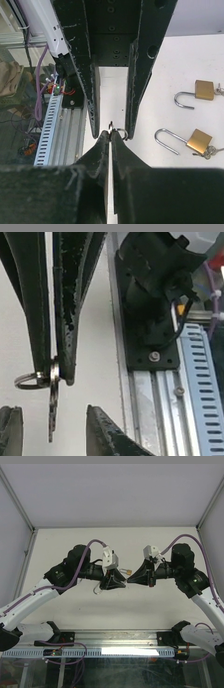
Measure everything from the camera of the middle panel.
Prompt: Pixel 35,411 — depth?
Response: It's about 45.9 cm away.

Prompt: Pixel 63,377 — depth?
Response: It's about 13.3 cm away.

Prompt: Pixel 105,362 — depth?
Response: It's about 51.1 cm away.

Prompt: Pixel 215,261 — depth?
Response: It's about 63.1 cm away.

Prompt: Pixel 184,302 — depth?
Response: It's about 57.4 cm away.

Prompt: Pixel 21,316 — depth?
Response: It's about 52.0 cm away.

